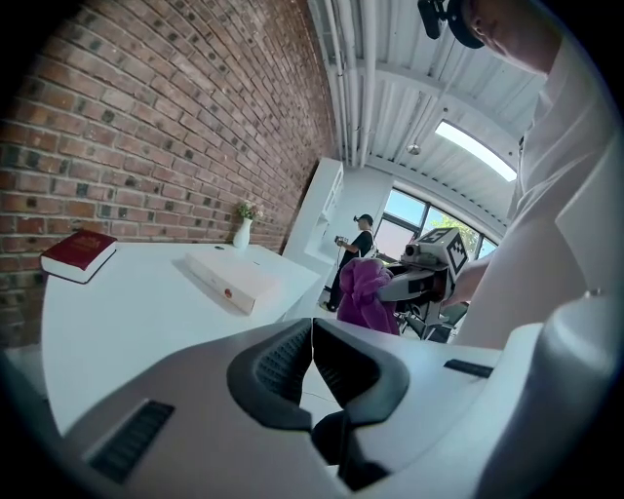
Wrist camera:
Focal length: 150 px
Need depth of the point at (278, 320) from the camera. Measure in cm.
Answer: 44.8 cm
What is the distance between the point at (278, 320) and the point at (335, 294), measured point to point? Measure in cm.
Answer: 196.8 cm
State how much farther from the camera the point at (375, 173) is than the point at (264, 322). Measure in cm.
Answer: 247.1 cm
What's farther from the viewpoint: the point at (285, 115) or the point at (336, 113)?
Answer: the point at (336, 113)
how far away is the point at (335, 294) from the camera in this shot
Measure in cm.
Answer: 228.8 cm
